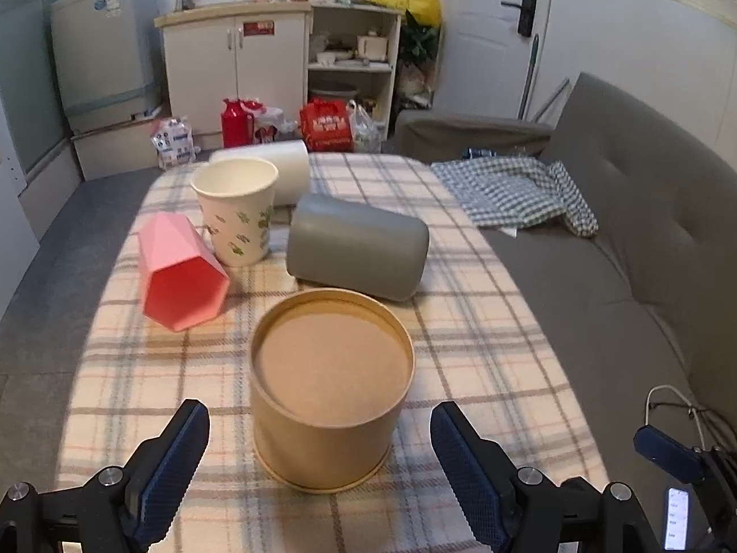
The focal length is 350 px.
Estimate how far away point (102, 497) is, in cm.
5.9
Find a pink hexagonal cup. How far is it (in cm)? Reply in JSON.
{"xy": [184, 284], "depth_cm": 23.9}
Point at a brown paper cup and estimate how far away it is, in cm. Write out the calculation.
Location: (330, 356)
Opposite edges: (250, 390), (408, 390)
Span in the image = 408 - 250 = 158 px
True span: about 6.6 cm
Distance from the camera = focal length * true span / span in the image = 350 * 6.6 / 158 = 14.6 cm
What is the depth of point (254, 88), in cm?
150.3
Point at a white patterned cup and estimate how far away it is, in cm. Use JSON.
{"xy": [238, 214], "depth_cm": 26.7}
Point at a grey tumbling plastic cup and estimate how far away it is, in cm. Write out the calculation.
Location: (361, 248)
Opposite edges: (290, 232), (424, 263)
Span in the image = sqrt((424 - 290)^2 + (263 - 232)^2) = 138 px
True span: about 10.2 cm
Distance from the camera = focal length * true span / span in the image = 350 * 10.2 / 138 = 25.9 cm
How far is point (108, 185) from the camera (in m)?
1.487
